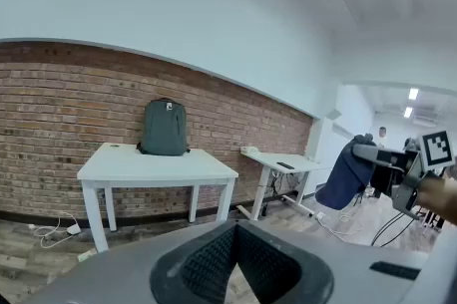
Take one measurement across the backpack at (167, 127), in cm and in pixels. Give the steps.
Physical size ≈ 28.2 cm
Edges: (143, 127), (186, 127)
Apparent size = 186 − 143 = 43 px
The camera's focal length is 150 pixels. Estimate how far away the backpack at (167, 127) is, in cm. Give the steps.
Distance = focal length × physical size / apparent size = 150 × 28.2 / 43 = 98.4 cm
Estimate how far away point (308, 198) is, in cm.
244.7
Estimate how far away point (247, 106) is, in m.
1.53
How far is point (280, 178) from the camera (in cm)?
215.2
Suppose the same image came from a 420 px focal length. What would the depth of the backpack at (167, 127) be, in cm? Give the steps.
Distance = focal length × physical size / apparent size = 420 × 28.2 / 43 = 275.4 cm
